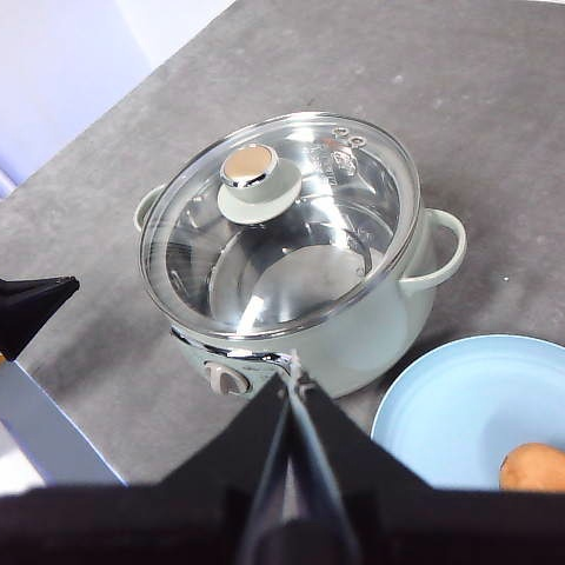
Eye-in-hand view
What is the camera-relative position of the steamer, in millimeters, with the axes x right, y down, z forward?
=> 63, 28, 394
